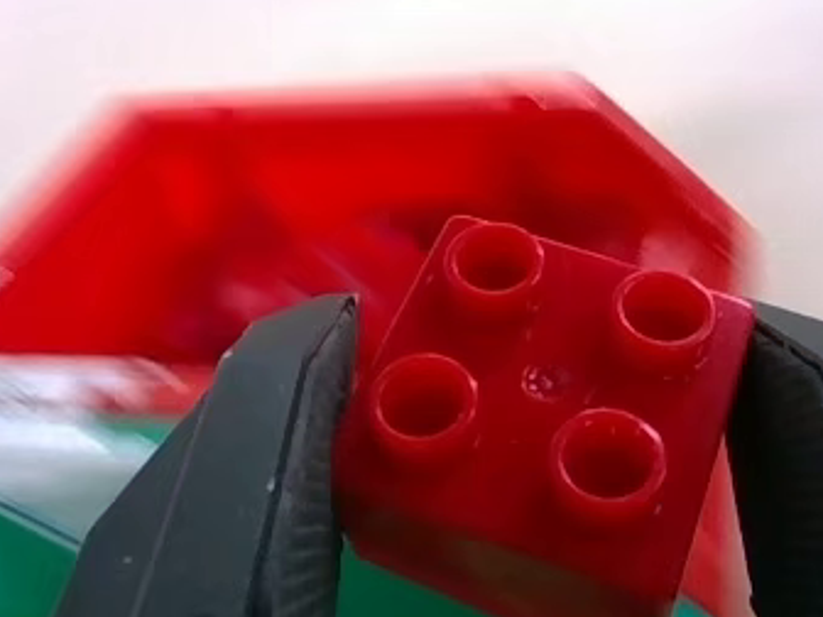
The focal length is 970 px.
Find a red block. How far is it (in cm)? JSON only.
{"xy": [530, 439], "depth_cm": 8.6}
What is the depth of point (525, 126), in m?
0.255
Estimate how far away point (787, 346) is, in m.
0.085
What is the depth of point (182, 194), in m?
0.301
